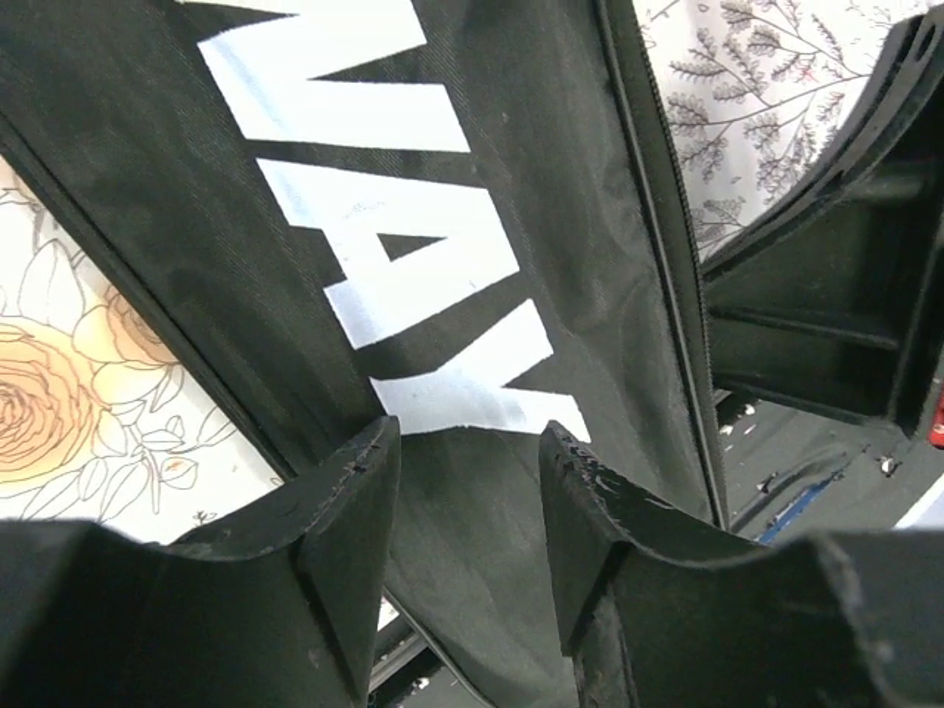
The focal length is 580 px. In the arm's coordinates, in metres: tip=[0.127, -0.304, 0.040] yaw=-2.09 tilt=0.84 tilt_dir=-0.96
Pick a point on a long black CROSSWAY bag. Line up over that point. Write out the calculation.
Long black CROSSWAY bag: at (404, 210)
Going straight down, the gripper lands at: (441, 419)
Error right in the image ≈ -0.013 m
Error up in the image ≈ 0.057 m
Image right, in the arm's axes = (cos(yaw), sin(yaw)) = (cos(-2.09), sin(-2.09)) = (-0.496, -0.868)
Image up, in the arm's axes = (-sin(yaw), cos(yaw)) = (0.868, -0.496)
Move = error right · image right + error up · image up = -0.013 · (-0.496, -0.868) + 0.057 · (0.868, -0.496) = (0.056, -0.017) m
Goal = tip + move = (0.127, -0.304) + (0.056, -0.017) = (0.183, -0.321) m
Length of the move = √(0.056² + (-0.017)²) = 0.059 m
Lined up to begin with (within 0.02 m)? 0.059 ≥ 0.02, so no
